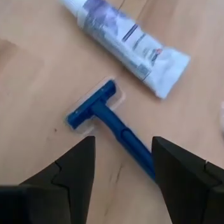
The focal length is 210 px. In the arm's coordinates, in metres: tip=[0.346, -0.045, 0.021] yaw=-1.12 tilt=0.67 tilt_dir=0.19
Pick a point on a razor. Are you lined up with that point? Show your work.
Razor: at (114, 119)
Spot straight below the gripper: (112, 152)
Offset right in the picture ≈ -0.002 m
Offset up in the picture ≈ 0.019 m
Picture right, in the arm's axes = (cos(yaw), sin(yaw)) = (cos(-1.12), sin(-1.12)) = (0.436, -0.900)
Picture up, in the arm's axes = (-sin(yaw), cos(yaw)) = (0.900, 0.436)
Move = offset right · picture right + offset up · picture up = -0.002 · (0.436, -0.900) + 0.019 · (0.900, 0.436) = (0.016, 0.010) m
Goal = tip + move = (0.346, -0.045) + (0.016, 0.010) = (0.362, -0.035) m
Distance to move = √(0.016² + 0.010²) = 0.019 m
Lined up (within 0.02 m)? 0.019 < 0.02, so yes
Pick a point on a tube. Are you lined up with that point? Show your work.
Tube: at (122, 34)
Spot straight below the gripper: (112, 152)
Offset right in the picture ≈ 0.002 m
Offset up in the picture ≈ 0.076 m
Picture right, in the arm's axes = (cos(yaw), sin(yaw)) = (cos(-1.12), sin(-1.12)) = (0.436, -0.900)
Picture up, in the arm's axes = (-sin(yaw), cos(yaw)) = (0.900, 0.436)
Move = offset right · picture right + offset up · picture up = 0.002 · (0.436, -0.900) + 0.076 · (0.900, 0.436) = (0.069, 0.031) m
Goal = tip + move = (0.346, -0.045) + (0.069, 0.031) = (0.415, -0.014) m
Distance to move = √(0.069² + 0.031²) = 0.076 m
Lined up (within 0.02 m)? 0.076 ≥ 0.02, so no
